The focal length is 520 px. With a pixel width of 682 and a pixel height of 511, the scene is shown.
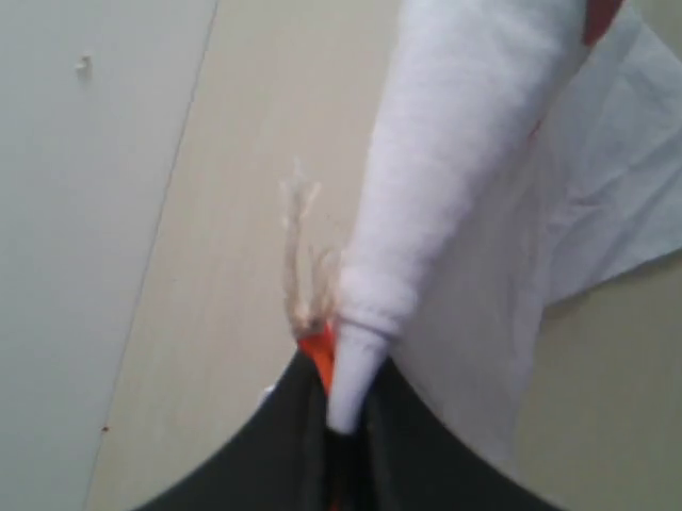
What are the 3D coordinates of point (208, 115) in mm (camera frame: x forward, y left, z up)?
(570, 142, 126)

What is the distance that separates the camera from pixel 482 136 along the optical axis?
116 mm

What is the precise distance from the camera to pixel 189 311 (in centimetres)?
56.1

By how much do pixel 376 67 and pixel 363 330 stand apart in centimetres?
39.4

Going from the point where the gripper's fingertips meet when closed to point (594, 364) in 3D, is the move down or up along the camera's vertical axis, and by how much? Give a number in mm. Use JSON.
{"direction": "down", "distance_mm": 56}

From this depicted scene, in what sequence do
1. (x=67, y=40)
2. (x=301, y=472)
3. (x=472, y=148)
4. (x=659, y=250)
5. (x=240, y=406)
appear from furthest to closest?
(x=240, y=406), (x=67, y=40), (x=659, y=250), (x=472, y=148), (x=301, y=472)

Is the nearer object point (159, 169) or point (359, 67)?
point (359, 67)

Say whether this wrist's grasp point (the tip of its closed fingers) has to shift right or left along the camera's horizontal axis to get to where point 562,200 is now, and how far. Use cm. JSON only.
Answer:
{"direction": "right", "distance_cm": 14.1}

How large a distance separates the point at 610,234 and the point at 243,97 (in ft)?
1.215

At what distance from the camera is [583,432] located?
35.4 cm

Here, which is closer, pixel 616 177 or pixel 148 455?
pixel 616 177

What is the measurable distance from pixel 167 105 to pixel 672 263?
48.2 cm

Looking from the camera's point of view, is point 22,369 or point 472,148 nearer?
point 472,148

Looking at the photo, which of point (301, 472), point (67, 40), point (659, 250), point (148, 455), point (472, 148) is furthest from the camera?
point (148, 455)

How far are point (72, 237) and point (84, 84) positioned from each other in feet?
0.480

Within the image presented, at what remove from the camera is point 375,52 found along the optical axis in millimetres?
461

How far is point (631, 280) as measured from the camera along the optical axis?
0.344 m

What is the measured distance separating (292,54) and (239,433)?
1.584 feet

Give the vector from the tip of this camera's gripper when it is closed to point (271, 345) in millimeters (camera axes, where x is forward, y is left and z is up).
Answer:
(379, 66, -76)

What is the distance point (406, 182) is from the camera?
0.112m

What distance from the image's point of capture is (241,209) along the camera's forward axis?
0.533 m

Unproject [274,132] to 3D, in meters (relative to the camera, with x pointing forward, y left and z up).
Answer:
(0.518, 0.064, 0.098)

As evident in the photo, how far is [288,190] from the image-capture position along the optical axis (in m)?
0.496

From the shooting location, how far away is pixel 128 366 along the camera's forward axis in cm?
60.4

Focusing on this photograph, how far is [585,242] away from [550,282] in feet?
0.110

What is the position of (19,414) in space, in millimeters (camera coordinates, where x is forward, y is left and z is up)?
(517, 312, -179)

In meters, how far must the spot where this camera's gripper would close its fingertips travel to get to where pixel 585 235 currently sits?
0.269
